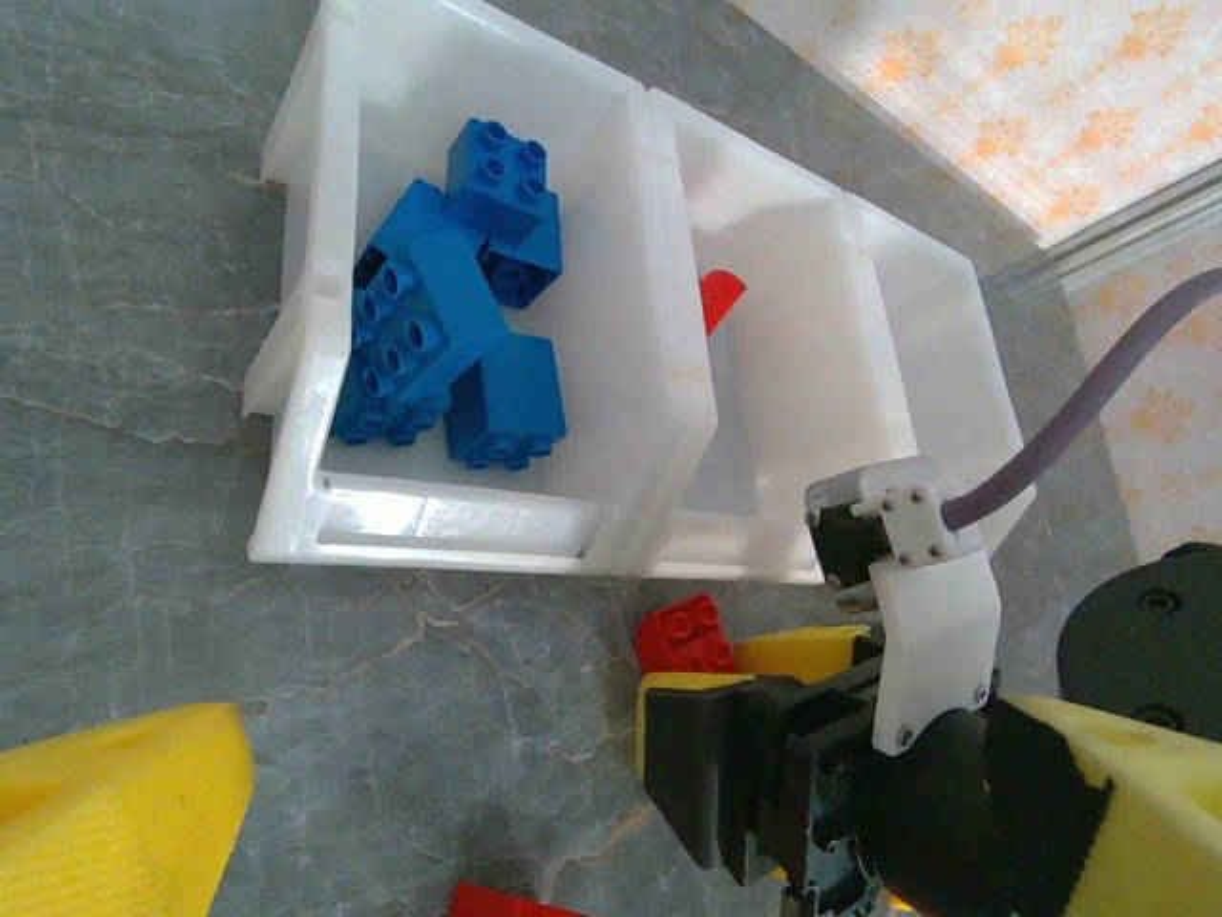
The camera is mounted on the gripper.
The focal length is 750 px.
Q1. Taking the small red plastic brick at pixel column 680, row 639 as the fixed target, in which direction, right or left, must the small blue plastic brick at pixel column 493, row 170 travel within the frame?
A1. Right

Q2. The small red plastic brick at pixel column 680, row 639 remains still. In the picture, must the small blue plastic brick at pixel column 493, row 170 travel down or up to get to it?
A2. Down

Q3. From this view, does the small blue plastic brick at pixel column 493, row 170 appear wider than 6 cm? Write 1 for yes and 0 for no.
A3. 0

